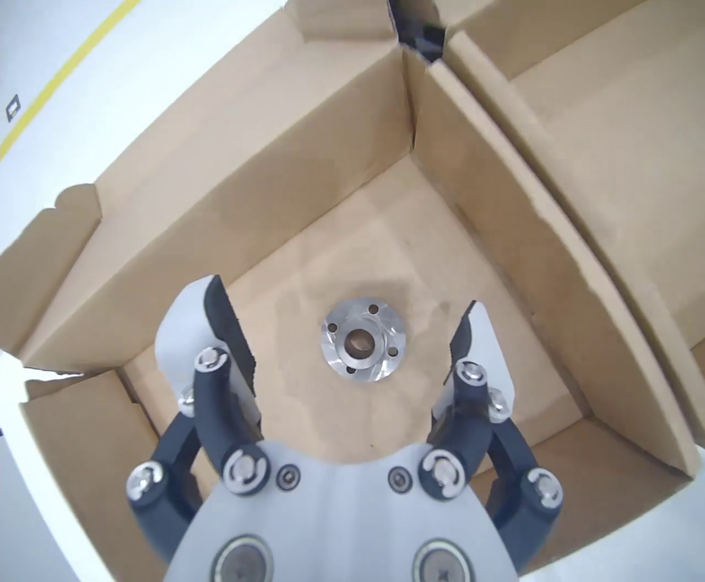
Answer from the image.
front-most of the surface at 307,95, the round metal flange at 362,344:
the surface at 307,95
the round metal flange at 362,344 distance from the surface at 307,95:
13.6 centimeters
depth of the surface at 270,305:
19.2 centimeters
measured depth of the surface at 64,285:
20.2 centimeters
